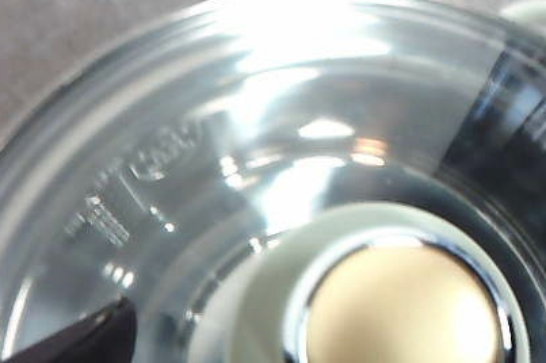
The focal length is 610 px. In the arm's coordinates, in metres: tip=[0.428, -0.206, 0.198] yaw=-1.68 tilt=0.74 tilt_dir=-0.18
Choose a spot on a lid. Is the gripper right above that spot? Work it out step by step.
Lid: pixel (274, 107)
Spot straight below the gripper: (342, 314)
Error right in the picture ≈ -0.020 m
Error up in the picture ≈ 0.083 m
Picture right, in the arm's axes = (cos(yaw), sin(yaw)) = (cos(-1.68), sin(-1.68)) = (-0.109, -0.994)
Picture up, in the arm's axes = (-sin(yaw), cos(yaw)) = (0.994, -0.109)
Move = error right × picture right + error up × picture up = -0.020 × (-0.109, -0.994) + 0.083 × (0.994, -0.109) = (0.085, 0.011) m
New position = tip + move = (0.428, -0.206) + (0.085, 0.011) = (0.513, -0.195) m
Length of the move = √(0.085² + 0.011²) = 0.086 m
Lined up (within 0.02 m)? 0.086 ≥ 0.02, so no
